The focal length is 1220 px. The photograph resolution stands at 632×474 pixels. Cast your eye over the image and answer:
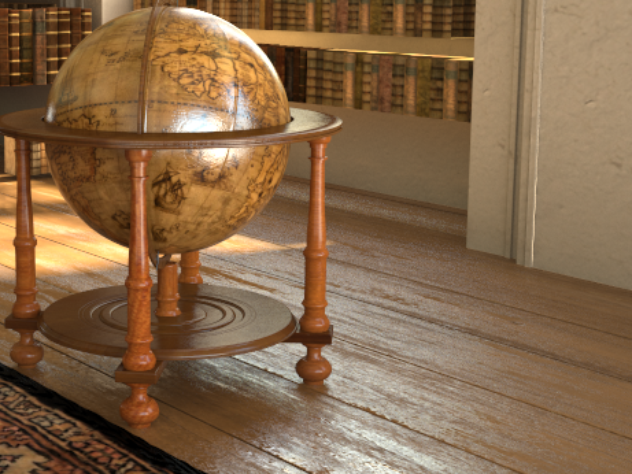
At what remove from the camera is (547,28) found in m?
6.31

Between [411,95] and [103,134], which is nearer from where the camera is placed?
[103,134]

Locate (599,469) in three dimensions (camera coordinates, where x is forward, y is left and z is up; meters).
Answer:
(3.91, -0.86, -0.71)

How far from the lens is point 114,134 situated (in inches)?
153

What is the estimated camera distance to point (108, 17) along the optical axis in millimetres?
9597

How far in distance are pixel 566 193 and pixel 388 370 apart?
1.99 metres

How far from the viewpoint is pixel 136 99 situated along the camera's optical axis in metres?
4.00

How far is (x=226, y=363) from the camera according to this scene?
4.78m

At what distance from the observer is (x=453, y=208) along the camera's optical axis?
821 cm

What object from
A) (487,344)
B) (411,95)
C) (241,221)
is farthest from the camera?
(411,95)

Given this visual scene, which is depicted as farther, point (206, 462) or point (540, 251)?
point (540, 251)

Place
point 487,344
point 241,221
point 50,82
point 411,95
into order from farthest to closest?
point 50,82
point 411,95
point 487,344
point 241,221

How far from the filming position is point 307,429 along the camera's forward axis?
13.5ft

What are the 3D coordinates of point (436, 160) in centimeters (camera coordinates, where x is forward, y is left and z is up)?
(833, -80, 52)

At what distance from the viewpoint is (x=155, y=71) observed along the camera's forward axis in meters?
4.02

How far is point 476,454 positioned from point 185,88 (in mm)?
1503

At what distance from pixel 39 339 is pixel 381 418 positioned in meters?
1.58

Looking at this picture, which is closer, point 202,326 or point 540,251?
point 202,326

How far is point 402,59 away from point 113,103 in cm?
380

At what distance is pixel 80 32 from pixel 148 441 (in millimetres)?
6020

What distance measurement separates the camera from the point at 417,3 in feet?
24.3

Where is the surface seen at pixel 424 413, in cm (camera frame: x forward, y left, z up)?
(434, -37, -61)

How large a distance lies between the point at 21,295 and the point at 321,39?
490cm
